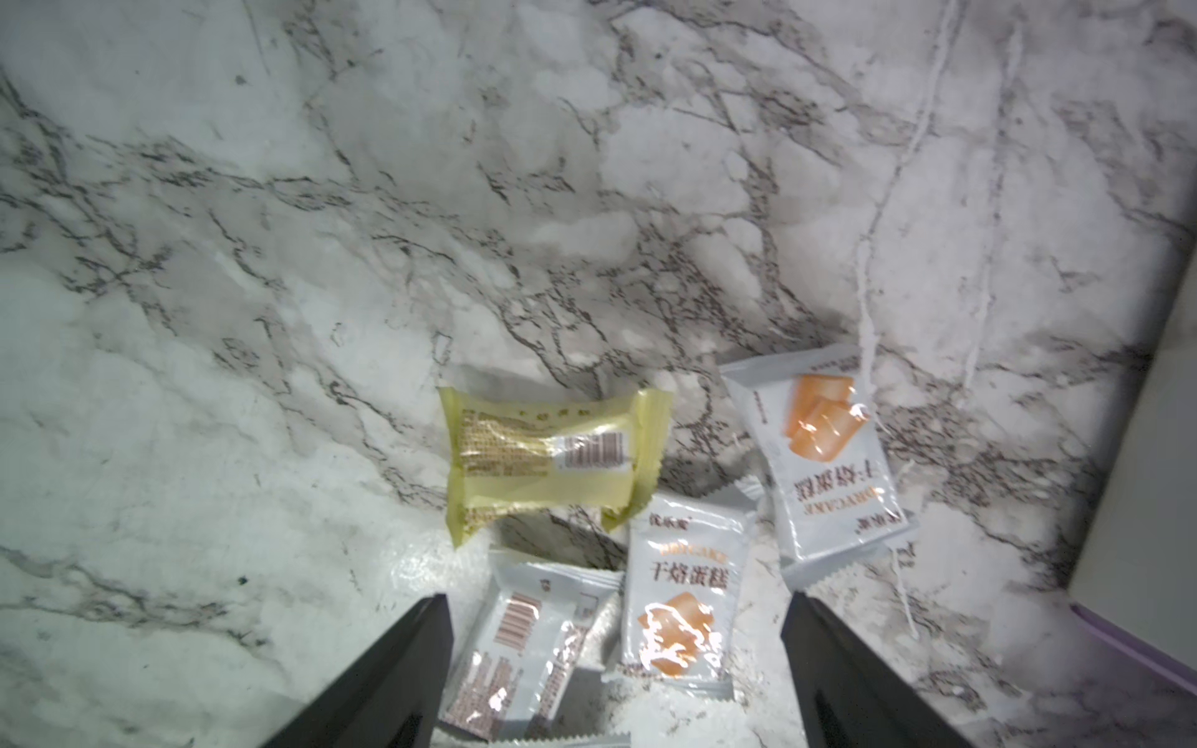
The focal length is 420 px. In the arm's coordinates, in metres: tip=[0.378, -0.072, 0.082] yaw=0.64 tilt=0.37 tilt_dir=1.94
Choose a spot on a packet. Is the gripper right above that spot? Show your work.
Packet: at (538, 455)
Going straight down, the gripper lands at: (594, 510)
Offset right in the picture ≈ -0.019 m
Offset up in the picture ≈ 0.021 m
Picture right, in the arm's axes = (cos(yaw), sin(yaw)) = (cos(0.64), sin(0.64)) = (0.802, 0.597)
Picture up, in the arm's axes = (-sin(yaw), cos(yaw)) = (-0.597, 0.802)
Move = offset right · picture right + offset up · picture up = -0.019 · (0.802, 0.597) + 0.021 · (-0.597, 0.802) = (-0.028, 0.005) m
New position = tip + move = (0.378, -0.072) + (-0.028, 0.005) = (0.350, -0.067) m
Length of the move = √((-0.028)² + 0.005²) = 0.028 m
Lined up (within 0.02 m)? 0.028 ≥ 0.02, so no
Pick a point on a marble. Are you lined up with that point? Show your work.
Marble: at (330, 206)
Going straight down, the gripper lands at: (594, 510)
Offset right in the picture ≈ -0.093 m
Offset up in the picture ≈ 0.103 m
Picture right, in the arm's axes = (cos(yaw), sin(yaw)) = (cos(0.64), sin(0.64)) = (0.802, 0.597)
Picture up, in the arm's axes = (-sin(yaw), cos(yaw)) = (-0.597, 0.802)
Move = offset right · picture right + offset up · picture up = -0.093 · (0.802, 0.597) + 0.103 · (-0.597, 0.802) = (-0.136, 0.027) m
New position = tip + move = (0.378, -0.072) + (-0.136, 0.027) = (0.242, -0.045) m
Length of the move = √((-0.136)² + 0.027²) = 0.139 m
Lined up (within 0.02 m)? 0.139 ≥ 0.02, so no
